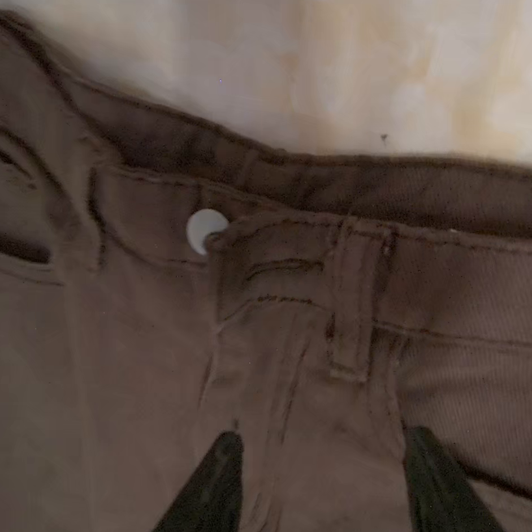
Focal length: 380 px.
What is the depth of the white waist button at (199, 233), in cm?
14.7
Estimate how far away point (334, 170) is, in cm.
13.8
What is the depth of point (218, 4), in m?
0.141
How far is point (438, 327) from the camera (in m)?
0.131
